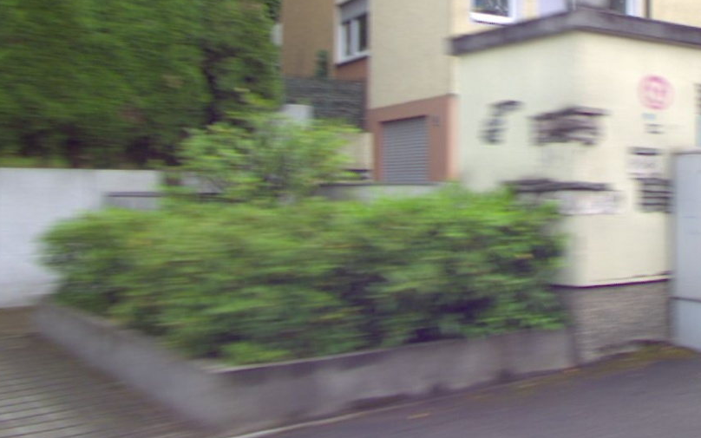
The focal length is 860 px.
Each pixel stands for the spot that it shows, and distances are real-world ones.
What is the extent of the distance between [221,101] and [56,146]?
198cm

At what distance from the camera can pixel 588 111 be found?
5908 mm

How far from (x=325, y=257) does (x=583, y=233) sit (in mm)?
1893

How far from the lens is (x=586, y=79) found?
5949 millimetres

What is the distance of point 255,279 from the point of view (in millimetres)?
5344

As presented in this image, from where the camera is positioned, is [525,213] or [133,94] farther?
[133,94]

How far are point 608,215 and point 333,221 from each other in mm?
1995

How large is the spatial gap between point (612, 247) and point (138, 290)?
10.7ft

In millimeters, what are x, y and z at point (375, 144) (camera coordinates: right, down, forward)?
(529, -1418, 16938)

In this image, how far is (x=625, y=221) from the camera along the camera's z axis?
612 cm

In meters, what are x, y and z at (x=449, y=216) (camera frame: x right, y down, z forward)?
(0.69, -0.01, 5.86)

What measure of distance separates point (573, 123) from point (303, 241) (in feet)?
6.77

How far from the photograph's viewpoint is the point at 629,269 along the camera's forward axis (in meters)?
6.14

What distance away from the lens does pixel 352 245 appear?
5242mm

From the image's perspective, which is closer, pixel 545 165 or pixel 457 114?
pixel 545 165

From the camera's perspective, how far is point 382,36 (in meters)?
16.6

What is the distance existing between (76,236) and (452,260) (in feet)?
11.6

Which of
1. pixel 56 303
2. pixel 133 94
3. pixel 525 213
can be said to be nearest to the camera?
pixel 525 213

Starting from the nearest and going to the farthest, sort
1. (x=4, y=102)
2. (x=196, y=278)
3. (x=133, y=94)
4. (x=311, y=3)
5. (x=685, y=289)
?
1. (x=196, y=278)
2. (x=685, y=289)
3. (x=4, y=102)
4. (x=133, y=94)
5. (x=311, y=3)

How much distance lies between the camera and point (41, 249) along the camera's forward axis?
26.1ft

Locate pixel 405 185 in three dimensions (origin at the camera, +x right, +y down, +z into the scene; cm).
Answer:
(40, -23, 611)

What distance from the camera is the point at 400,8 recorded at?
52.1ft
